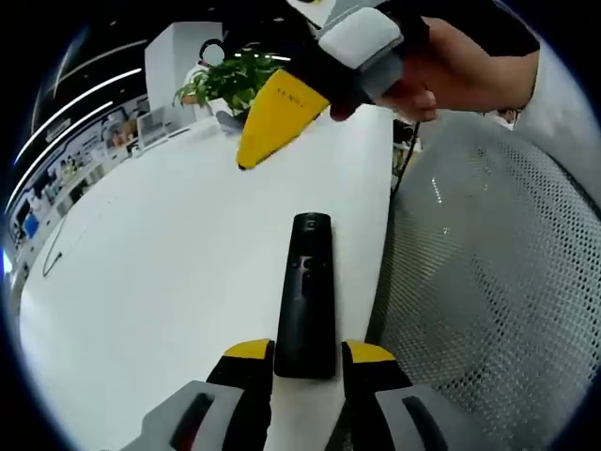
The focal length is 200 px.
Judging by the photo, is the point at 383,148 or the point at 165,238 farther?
the point at 383,148

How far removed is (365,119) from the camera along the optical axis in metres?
0.63

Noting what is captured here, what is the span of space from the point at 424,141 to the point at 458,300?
3.851 feet

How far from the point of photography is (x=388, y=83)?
6.6 centimetres

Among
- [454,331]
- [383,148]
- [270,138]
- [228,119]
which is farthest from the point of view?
[228,119]

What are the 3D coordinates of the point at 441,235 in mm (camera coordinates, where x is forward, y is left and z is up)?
(148, -116, 6)

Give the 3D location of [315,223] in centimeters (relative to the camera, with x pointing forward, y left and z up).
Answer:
(17.3, -0.4, 1.6)

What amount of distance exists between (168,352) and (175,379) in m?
0.02

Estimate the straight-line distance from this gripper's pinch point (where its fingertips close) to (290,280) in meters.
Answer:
0.03

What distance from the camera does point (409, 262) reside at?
0.543 feet

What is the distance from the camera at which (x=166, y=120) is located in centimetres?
179.4

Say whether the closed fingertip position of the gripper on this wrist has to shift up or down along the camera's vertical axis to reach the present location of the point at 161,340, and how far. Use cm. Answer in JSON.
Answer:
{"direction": "down", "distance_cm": 3.1}

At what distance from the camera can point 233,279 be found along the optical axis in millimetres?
161

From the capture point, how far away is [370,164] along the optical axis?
0.32 m

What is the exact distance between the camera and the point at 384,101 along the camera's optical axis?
99 millimetres

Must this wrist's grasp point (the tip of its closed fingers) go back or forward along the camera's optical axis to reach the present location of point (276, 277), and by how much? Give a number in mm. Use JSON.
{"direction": "forward", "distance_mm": 38}

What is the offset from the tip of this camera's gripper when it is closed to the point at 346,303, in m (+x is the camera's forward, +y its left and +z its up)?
(0.020, -0.029, 0.003)

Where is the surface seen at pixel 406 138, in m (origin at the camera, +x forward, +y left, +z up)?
(1.054, -0.616, 0.669)

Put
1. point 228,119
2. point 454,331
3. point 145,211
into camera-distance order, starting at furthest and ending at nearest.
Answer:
point 228,119
point 145,211
point 454,331

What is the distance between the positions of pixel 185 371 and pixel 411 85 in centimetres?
23.7

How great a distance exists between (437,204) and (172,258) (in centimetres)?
28.3

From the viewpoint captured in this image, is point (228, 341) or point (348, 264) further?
point (348, 264)

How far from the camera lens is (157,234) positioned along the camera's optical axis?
0.20 metres

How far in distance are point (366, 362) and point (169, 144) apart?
0.88 m

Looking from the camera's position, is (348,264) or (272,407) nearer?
(272,407)

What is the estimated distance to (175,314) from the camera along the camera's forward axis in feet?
0.44

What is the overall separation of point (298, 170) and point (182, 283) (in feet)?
0.77
